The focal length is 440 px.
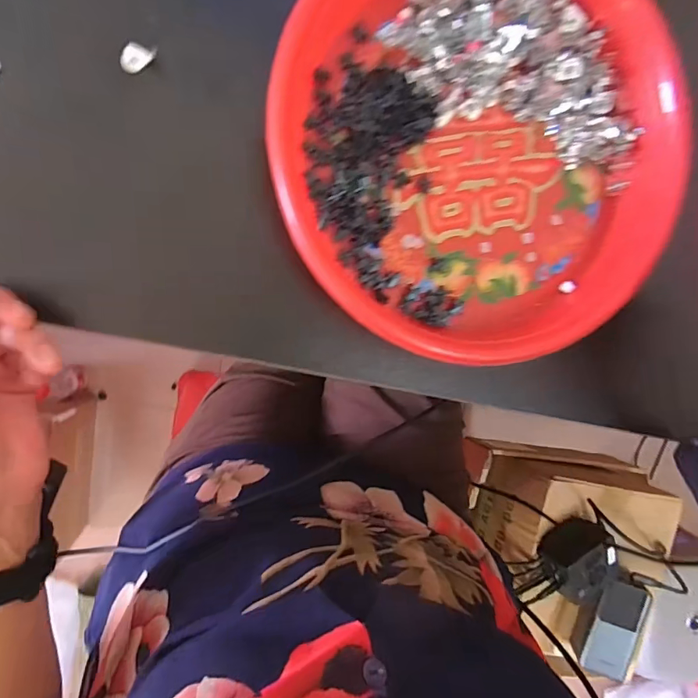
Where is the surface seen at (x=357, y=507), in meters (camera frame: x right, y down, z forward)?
(0.004, 0.123, 0.339)

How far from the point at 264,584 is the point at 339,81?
0.299 metres

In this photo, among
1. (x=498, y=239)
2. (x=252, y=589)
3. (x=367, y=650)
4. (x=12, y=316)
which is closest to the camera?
(x=12, y=316)

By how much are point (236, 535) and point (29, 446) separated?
0.147 meters

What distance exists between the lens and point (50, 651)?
10.39 inches

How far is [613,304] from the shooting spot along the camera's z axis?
0.283 metres

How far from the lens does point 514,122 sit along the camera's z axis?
28.7 centimetres

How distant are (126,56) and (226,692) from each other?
1.089 feet

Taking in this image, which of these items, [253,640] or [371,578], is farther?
[371,578]

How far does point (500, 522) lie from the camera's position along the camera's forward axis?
65.9cm

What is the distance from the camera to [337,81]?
0.837ft

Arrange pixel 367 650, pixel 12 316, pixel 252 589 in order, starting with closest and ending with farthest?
pixel 12 316
pixel 367 650
pixel 252 589

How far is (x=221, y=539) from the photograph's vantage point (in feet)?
0.988

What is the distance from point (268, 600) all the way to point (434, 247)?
0.765 ft

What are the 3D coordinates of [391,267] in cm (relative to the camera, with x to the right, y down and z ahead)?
(2.3, -4.8, 26.9)

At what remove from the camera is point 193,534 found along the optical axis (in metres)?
0.311

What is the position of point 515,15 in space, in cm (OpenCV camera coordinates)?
(9.4, -19.4, 27.7)

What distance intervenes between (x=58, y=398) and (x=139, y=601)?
66.3 centimetres

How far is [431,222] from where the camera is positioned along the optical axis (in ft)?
0.899

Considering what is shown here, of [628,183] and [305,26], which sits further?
[628,183]

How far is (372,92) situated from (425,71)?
0.114 feet

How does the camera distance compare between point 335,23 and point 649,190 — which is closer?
point 335,23

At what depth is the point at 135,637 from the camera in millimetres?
274
